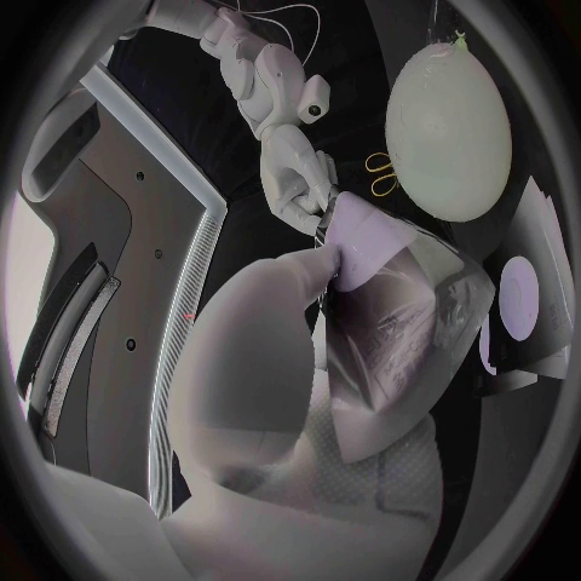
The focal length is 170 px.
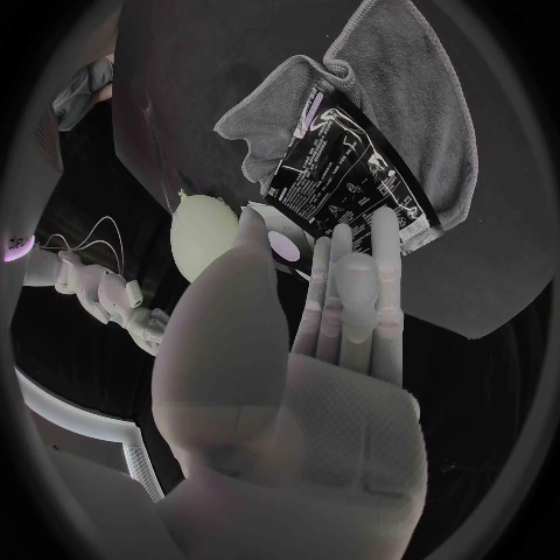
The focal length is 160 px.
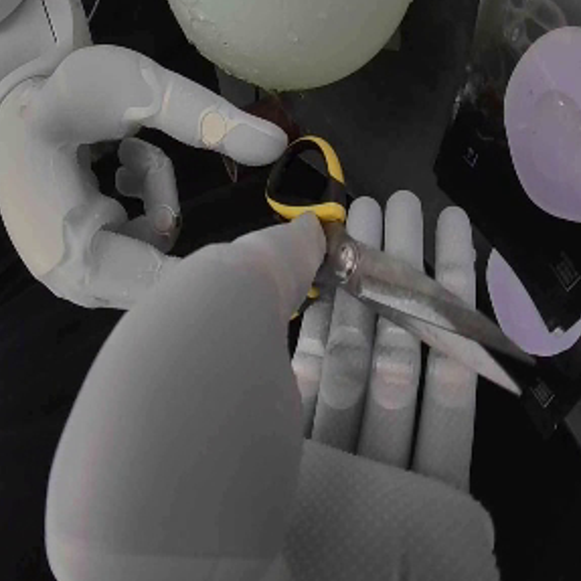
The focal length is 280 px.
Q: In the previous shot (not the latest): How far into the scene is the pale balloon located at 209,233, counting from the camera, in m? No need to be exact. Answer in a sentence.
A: The estimated depth of the pale balloon located at 209,233 from the camera is 0.29 m.
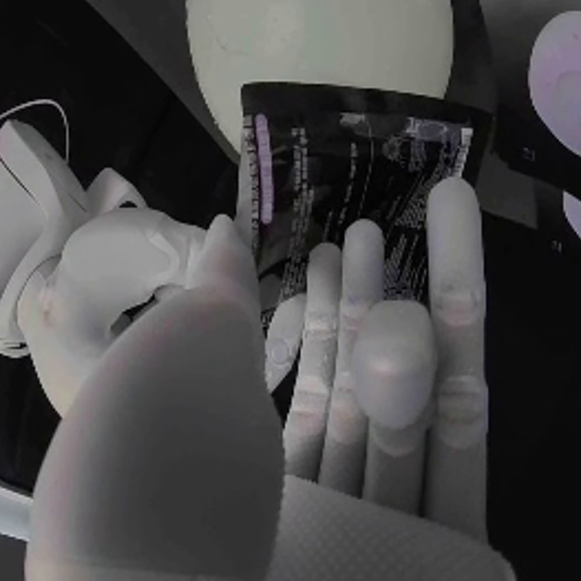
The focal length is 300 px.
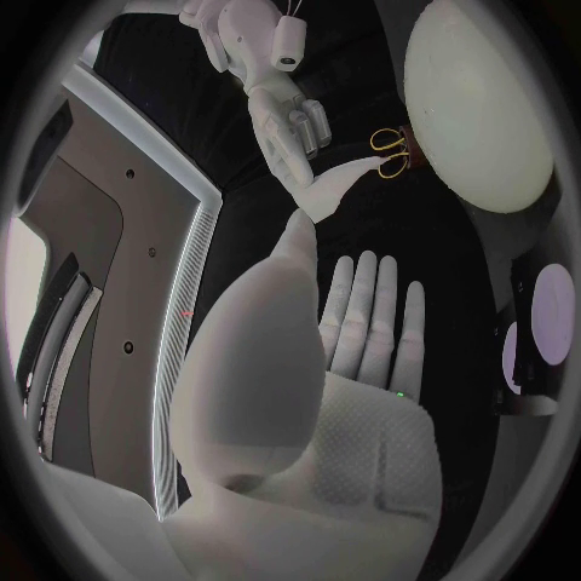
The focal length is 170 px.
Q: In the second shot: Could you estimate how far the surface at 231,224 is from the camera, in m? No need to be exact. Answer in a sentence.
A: Seen from the camera, the surface at 231,224 lies at a depth of 0.32 m.
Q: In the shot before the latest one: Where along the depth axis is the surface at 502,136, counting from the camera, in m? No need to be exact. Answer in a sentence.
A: The surface at 502,136 is at a depth of 0.21 m.
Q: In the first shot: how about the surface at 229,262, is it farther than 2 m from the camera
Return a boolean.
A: False
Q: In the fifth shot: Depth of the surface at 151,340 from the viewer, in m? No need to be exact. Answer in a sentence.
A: The depth of the surface at 151,340 is 0.92 m.
